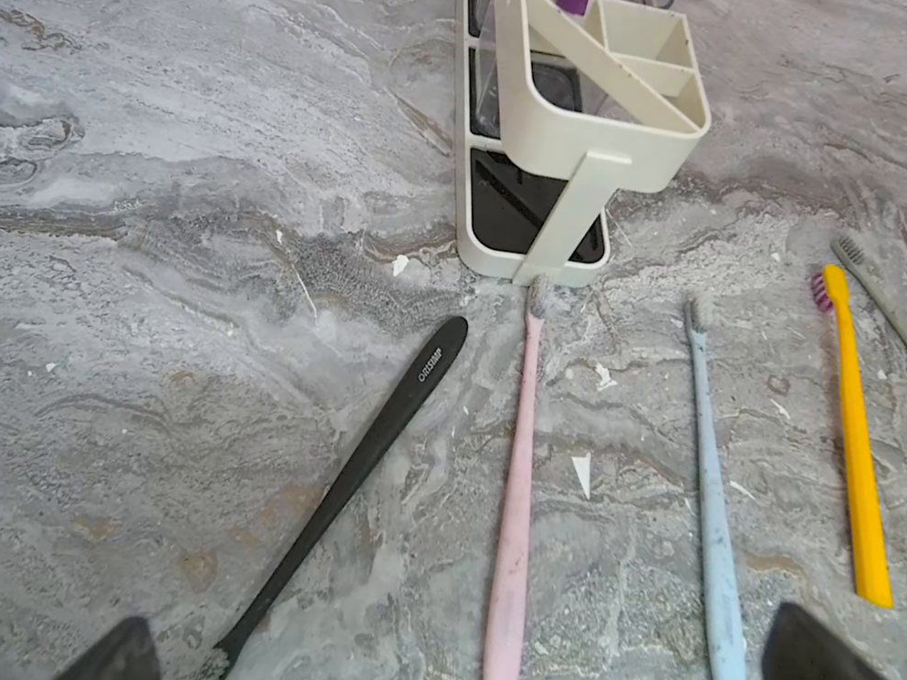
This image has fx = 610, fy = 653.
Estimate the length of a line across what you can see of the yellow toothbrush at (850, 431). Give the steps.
Physical size ≈ 17.2 cm
Opposite edges: (826, 265), (876, 603)
Size in pixels = √((876 − 826)² + (603 − 265)²) = 342 px
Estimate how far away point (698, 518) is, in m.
0.291
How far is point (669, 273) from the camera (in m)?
0.356
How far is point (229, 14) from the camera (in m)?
0.372
